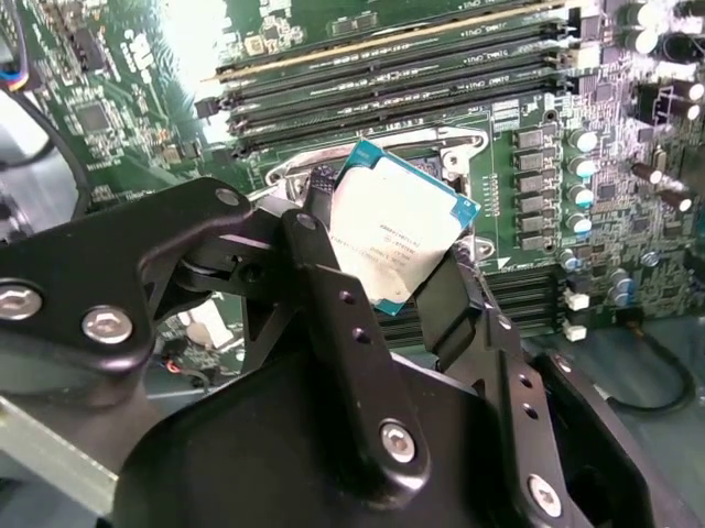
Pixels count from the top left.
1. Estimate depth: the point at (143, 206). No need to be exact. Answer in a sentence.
In this image, the depth of the point at (143, 206) is roughly 86 millimetres.
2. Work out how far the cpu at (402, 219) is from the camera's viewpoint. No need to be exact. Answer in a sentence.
From where the picture was taken, the cpu at (402, 219) is about 140 millimetres away.
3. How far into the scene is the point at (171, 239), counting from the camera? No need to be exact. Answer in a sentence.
Seen from the camera, the point at (171, 239) lies at a depth of 83 millimetres.
